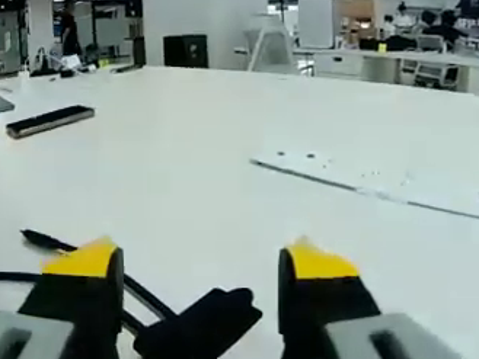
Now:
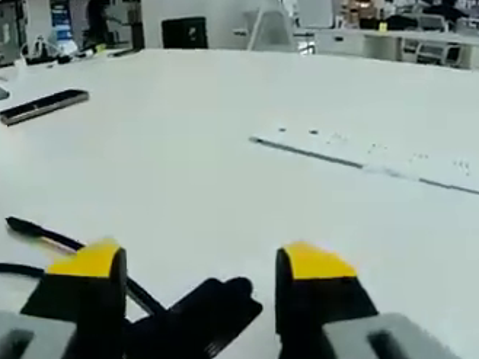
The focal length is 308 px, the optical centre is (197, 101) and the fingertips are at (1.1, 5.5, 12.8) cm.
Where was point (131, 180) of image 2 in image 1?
[138, 197]
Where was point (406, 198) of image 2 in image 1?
[399, 219]
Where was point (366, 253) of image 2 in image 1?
[366, 265]
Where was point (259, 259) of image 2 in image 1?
[258, 272]
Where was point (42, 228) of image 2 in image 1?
[59, 241]
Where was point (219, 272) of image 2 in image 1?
[222, 283]
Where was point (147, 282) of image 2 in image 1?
[158, 291]
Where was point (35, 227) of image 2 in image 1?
[52, 240]
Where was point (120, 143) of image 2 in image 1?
[126, 161]
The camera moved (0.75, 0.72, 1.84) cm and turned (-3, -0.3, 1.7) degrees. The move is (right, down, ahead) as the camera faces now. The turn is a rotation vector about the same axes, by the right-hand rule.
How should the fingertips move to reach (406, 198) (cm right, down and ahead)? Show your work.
Same point in image 1: (399, 219)
Lens distortion: too large to triangulate
Depth ≈ 18.0 cm
Right of the camera ≈ 15.5 cm
Down from the camera ≈ 7.2 cm
Offset = (right, down, depth) − fingertips = (15.5, 7.2, 18.0) − (1.1, 5.5, 12.8) = (14.4, 1.7, 5.2) cm
Would the fingertips close on that exact spot? no
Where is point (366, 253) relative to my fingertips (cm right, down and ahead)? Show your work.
Same point in image 1: (366, 265)
Lens distortion: too large to triangulate
Depth ≈ 14.1 cm
Right of the camera ≈ 9.7 cm
Down from the camera ≈ 8.7 cm
Offset = (right, down, depth) − fingertips = (9.7, 8.7, 14.1) − (1.1, 5.5, 12.8) = (8.6, 3.2, 1.3) cm
Would the fingertips close on that exact spot? no
